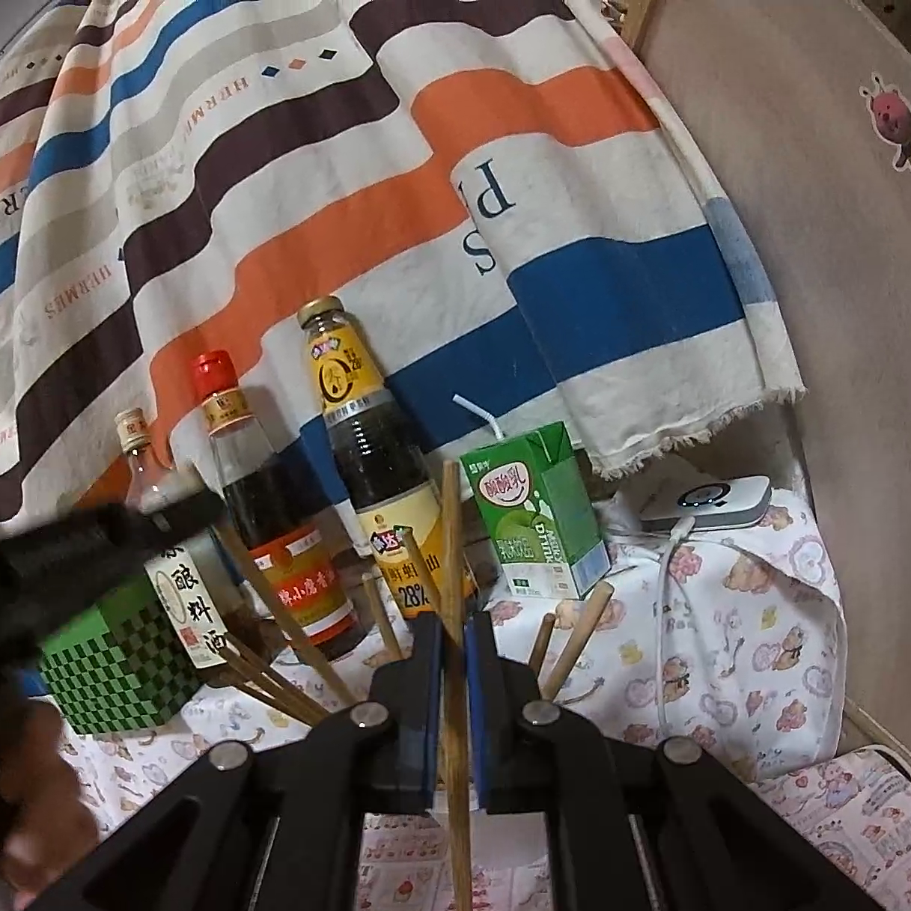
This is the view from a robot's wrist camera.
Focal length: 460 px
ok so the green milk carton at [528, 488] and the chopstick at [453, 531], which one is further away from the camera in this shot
the green milk carton

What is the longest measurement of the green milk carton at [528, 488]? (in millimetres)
105 mm

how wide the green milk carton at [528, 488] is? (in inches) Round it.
3 in

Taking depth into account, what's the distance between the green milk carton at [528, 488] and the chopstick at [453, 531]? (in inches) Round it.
5 in

